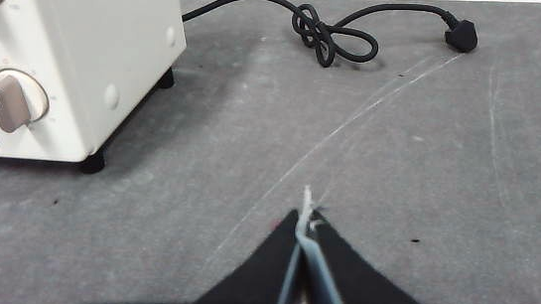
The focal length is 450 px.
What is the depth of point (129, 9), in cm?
34.7
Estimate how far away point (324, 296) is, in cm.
9.1
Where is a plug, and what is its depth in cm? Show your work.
Location: (462, 36)
Endpoints: (445, 36), (476, 36)
Apparent size = 476 - 445 = 31 px
Actual size ≈ 3.5 cm
Distance = focal length * actual size / apparent size = 450 * 3.5 / 31 = 50.8 cm
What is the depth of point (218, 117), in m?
0.41
